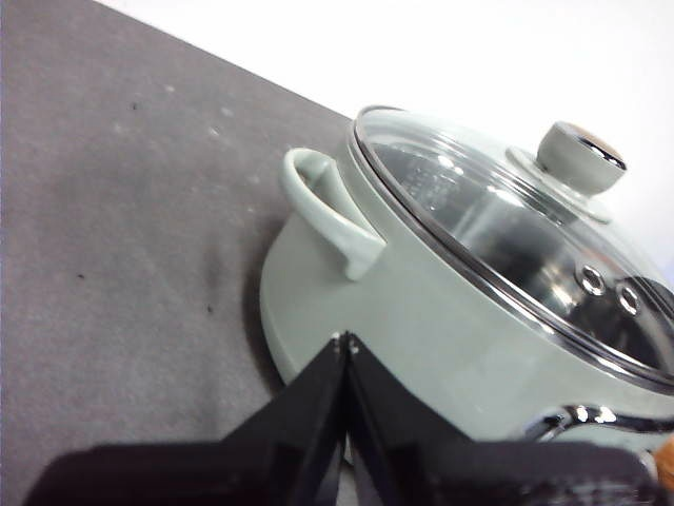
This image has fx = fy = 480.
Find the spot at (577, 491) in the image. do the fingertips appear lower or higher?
Higher

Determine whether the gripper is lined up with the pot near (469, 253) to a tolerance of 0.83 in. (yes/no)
No

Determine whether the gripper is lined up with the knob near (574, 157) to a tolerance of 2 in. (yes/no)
No

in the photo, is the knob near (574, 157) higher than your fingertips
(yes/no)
Yes

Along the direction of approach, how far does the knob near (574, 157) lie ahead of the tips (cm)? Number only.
13.6

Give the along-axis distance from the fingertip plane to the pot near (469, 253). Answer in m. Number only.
0.062

